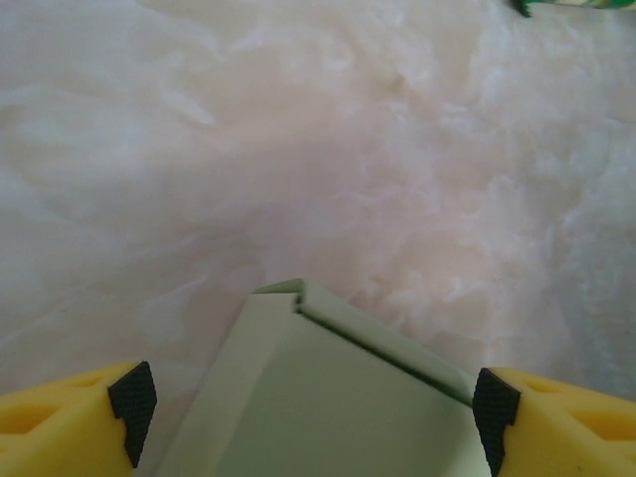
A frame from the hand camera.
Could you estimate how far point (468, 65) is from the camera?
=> 0.183 m
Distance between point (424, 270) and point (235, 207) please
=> 0.078 m
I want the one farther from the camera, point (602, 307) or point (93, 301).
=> Point (602, 307)
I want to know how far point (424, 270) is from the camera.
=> 0.153 m
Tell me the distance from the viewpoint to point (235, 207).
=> 0.125 m
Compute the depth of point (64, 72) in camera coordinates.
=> 0.110 m
